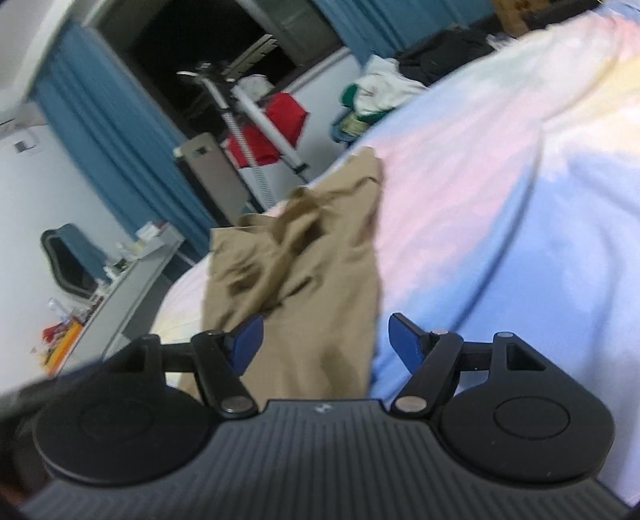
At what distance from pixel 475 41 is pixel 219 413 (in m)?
1.285

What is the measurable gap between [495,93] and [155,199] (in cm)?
187.0

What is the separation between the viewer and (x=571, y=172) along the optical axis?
0.167 meters

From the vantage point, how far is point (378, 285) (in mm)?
232

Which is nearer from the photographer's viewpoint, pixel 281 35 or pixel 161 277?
pixel 281 35

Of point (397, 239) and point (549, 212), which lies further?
point (397, 239)

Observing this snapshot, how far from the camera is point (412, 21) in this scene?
44.01 inches

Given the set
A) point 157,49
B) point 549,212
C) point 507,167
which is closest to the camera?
point 549,212

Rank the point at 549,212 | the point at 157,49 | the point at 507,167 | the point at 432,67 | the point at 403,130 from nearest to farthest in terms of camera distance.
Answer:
the point at 549,212, the point at 507,167, the point at 403,130, the point at 432,67, the point at 157,49

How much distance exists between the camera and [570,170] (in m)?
0.168

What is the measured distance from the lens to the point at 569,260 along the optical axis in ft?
0.428

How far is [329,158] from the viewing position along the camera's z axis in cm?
157.9

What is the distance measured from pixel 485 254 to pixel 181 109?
2.112m

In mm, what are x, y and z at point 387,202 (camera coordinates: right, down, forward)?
(68, -52, 321)

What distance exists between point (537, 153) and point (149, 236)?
186.1cm

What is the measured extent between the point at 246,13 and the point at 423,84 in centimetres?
123.4

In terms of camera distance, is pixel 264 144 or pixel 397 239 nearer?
pixel 397 239

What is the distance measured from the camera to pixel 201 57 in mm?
1486

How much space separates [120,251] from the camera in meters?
1.496

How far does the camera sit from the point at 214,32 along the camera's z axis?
139.0 cm

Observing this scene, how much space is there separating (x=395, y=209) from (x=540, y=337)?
20.6 cm

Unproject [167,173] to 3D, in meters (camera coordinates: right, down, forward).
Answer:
(-0.948, -0.463, 1.574)

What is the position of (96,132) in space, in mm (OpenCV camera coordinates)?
(-1494, -769, 1403)
